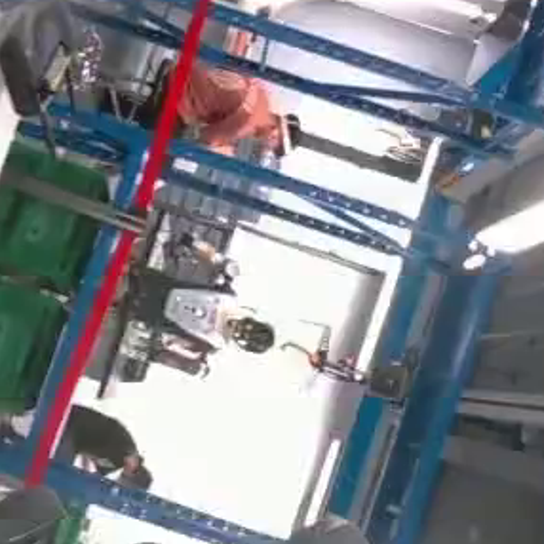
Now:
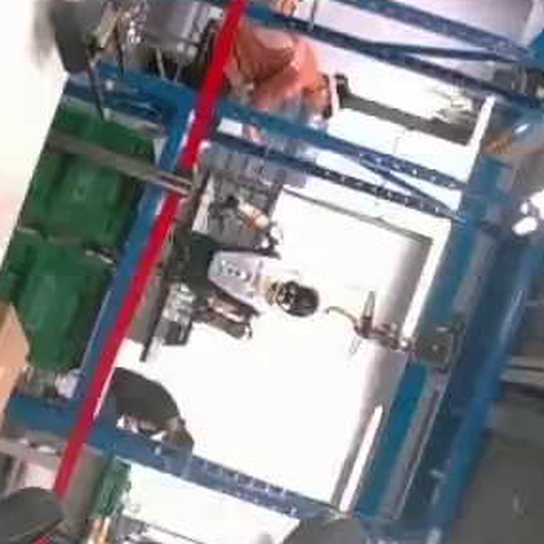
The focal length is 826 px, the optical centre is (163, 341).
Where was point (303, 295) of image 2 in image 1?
[259, 331]
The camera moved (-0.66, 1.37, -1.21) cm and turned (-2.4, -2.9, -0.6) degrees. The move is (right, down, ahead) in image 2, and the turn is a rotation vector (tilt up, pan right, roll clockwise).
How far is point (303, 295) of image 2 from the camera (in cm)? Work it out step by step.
In image 1: (259, 331)
Lens distortion: small
Without the rotation = (259, 331) rotated by (2.4, 2.9, 0.6) degrees = (302, 297)
Disparity in y = 297 - 295 = 2 px, too small to triangulate
Estimated depth ≈ 448.9 cm
